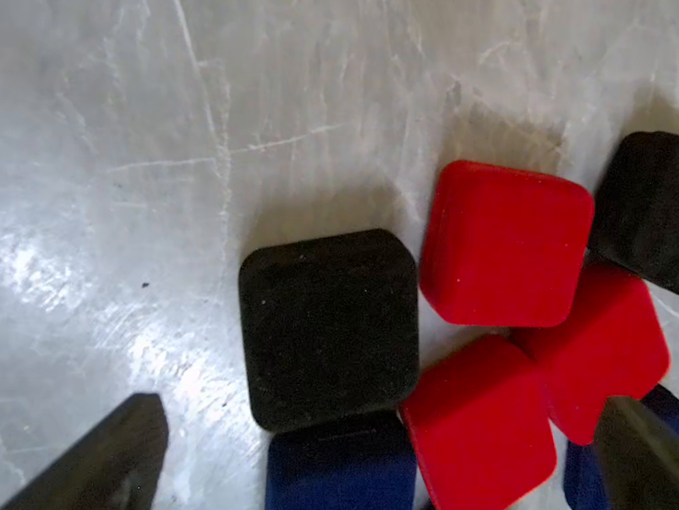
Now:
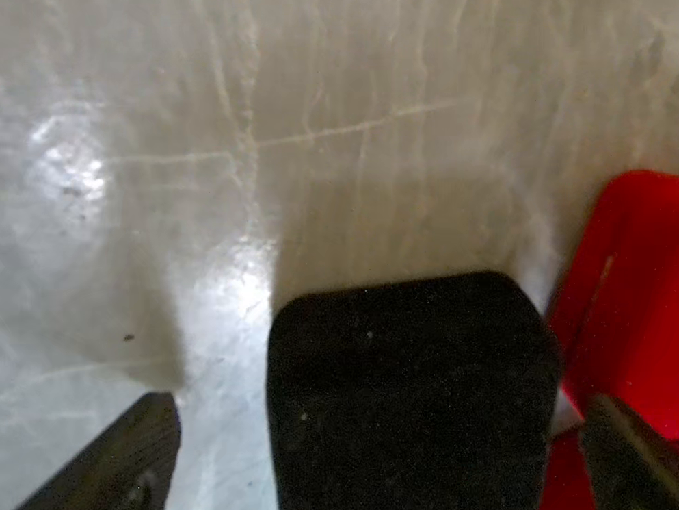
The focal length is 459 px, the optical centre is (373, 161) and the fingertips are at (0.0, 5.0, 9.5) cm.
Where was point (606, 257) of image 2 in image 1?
[442, 211]
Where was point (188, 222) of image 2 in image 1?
[187, 203]
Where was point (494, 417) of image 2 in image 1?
[380, 303]
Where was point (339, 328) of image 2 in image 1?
[283, 256]
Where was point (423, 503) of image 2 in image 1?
[341, 370]
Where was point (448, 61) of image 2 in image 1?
[339, 101]
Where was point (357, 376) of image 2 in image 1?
[294, 275]
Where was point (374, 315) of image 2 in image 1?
[304, 249]
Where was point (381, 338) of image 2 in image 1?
[308, 258]
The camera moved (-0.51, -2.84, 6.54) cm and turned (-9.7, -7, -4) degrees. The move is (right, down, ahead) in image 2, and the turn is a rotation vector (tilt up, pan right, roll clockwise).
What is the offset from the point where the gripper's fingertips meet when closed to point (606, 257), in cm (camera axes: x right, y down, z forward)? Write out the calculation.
Same point in image 1: (442, 211)
Lens distortion: small
Without the rotation = (442, 211) rotated by (9.7, 7, 4) degrees = (499, 140)
Parallax in y = 140 - 257 = -117 px
Pixels from centre = 140 - 161 = -21 px
Depth = (focal length * move down - pixels from centre * move ahead) / parallax = (459 * (-2.84) - (-21) * 6.54) / (-117) = (-1303.56 - (-137.34)) / (-117) = -1166.22 / (-117) = 10.0 cm
Right of the camera: about 5.0 cm
Down from the camera: about 1.9 cm
From the fingertips = (right, down, depth) - fingertips = (5.0, 1.9, 10.0) - (0.0, 5.0, 9.5) = (5.0, -3.1, 0.5) cm
Between the fingers? no
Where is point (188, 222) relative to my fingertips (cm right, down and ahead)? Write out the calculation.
Same point in image 1: (187, 203)
Lens distortion: small
Without the rotation = (187, 203) rotated by (9.7, 7, 4) degrees = (250, 114)
Parallax in y = 114 - 222 = -108 px
Pixels from centre = 114 - 161 = -47 px
Depth = (focal length * move down - pixels from centre * move ahead) / parallax = (459 * (-2.84) - (-47) * 6.54) / (-108) = (-1303.56 - (-307.38)) / (-108) = -996.18 / (-108) = 9.2 cm
Right of the camera = (x - centre x) * depth / focal length = (188 - 373) * 9.2 / 459 = -3.7 cm
Down from the camera = (y - centre y) * depth / focal length = (222 - 161) * 9.2 / 459 = 1.2 cm
From the fingertips = (right, down, depth) - fingertips = (-3.7, 1.2, 9.2) - (0.0, 5.0, 9.5) = (-3.7, -3.8, -0.3) cm
Between the fingers? no
